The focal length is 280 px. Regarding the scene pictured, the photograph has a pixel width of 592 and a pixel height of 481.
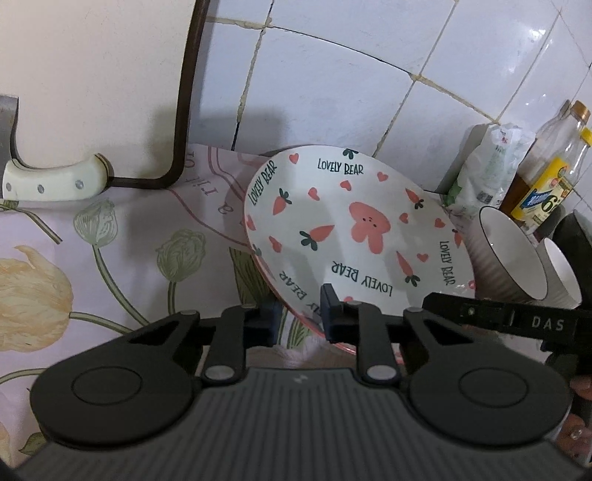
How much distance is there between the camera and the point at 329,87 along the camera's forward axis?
223 mm

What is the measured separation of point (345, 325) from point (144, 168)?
0.18 m

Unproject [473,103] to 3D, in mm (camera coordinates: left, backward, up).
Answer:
(-201, -245, 143)

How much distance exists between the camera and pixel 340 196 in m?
0.25

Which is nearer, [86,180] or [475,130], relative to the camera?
[86,180]

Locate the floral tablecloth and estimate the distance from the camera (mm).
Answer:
(93, 259), 143 mm

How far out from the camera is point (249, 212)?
6.83 inches

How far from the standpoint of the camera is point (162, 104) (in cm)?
15.6

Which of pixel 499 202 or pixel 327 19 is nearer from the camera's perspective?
pixel 327 19

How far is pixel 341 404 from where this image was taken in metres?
0.05

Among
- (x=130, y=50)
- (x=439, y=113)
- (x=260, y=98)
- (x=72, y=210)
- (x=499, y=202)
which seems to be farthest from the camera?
(x=499, y=202)

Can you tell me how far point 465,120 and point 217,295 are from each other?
315 mm

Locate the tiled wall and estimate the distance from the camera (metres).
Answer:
(333, 74), 0.213 metres

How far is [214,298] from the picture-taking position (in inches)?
6.30

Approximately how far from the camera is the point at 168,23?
12.0 centimetres

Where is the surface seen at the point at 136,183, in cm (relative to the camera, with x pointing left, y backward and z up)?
(12.3, -18.5, 3.4)

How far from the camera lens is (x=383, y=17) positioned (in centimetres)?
17.1

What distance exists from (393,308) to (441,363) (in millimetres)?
136

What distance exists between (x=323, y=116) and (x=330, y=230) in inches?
4.36
